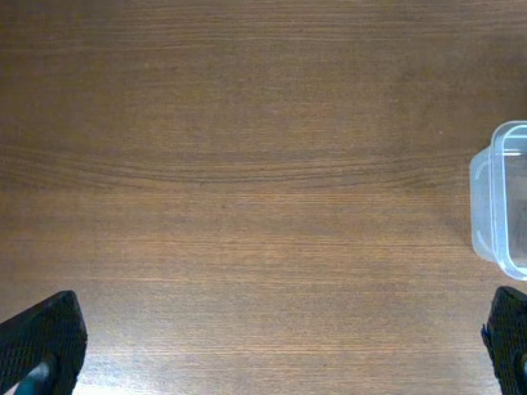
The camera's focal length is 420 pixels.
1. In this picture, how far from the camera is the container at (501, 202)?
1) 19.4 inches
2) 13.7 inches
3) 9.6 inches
2
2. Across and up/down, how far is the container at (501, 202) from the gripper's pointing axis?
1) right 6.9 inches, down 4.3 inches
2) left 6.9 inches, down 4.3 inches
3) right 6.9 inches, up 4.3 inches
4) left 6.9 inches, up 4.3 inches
1
